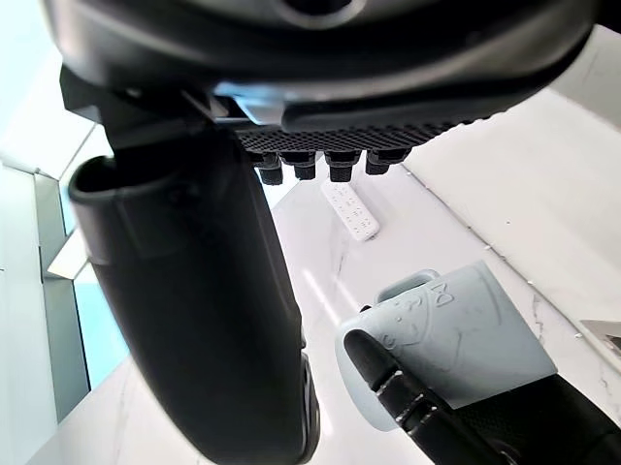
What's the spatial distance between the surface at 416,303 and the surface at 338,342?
6.0 cm.
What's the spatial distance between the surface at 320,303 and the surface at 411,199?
37.0 cm.
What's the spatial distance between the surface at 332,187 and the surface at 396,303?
70.0 cm.
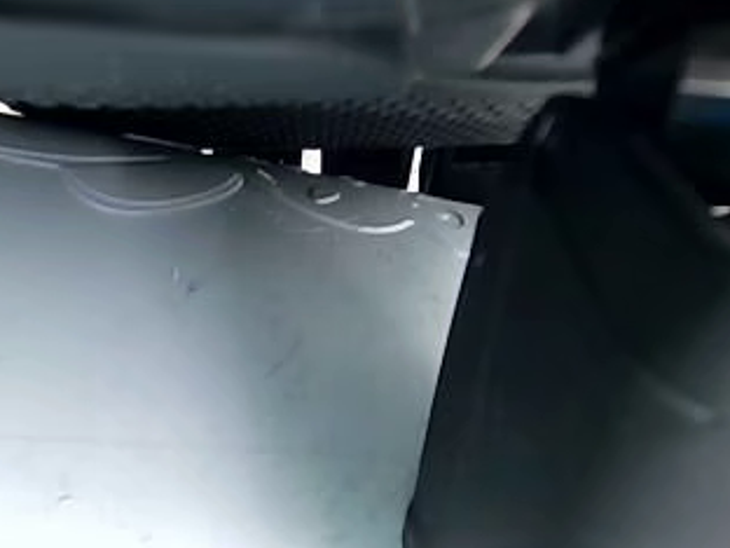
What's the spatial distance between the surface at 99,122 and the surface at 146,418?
3.6 cm.
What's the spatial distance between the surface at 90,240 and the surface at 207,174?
1.6 cm.
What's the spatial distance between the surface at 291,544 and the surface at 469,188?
5.9 cm.
